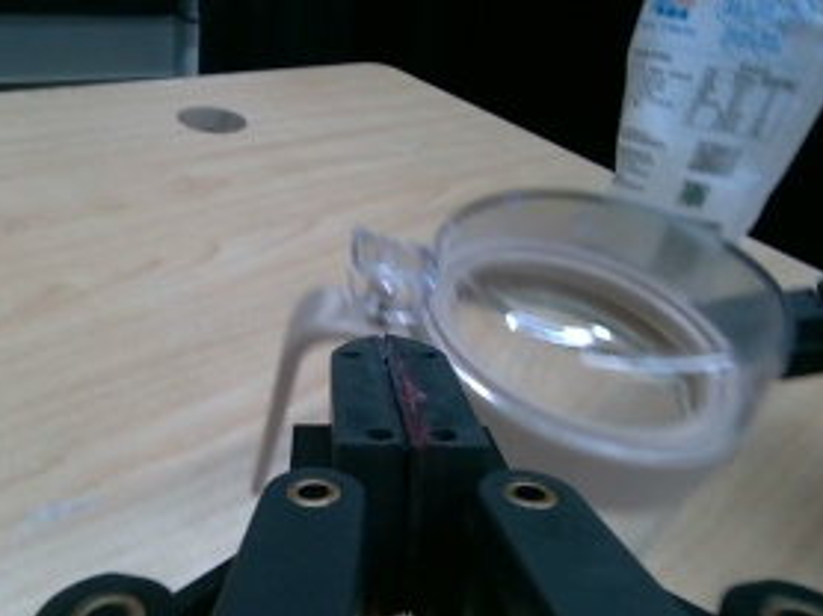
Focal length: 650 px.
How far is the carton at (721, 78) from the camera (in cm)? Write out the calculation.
Actual size ~ 9.1 cm
Edge pixels: (634, 35), (812, 124)
Size in pixels = sqrt((812 - 634)**2 + (124 - 35)**2) = 199 px
Distance from the camera = focal length * actual size / size in pixels = 650 * 9.1 / 199 = 29.7 cm
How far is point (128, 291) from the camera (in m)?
0.288
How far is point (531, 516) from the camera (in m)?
0.067
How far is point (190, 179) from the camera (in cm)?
38.1
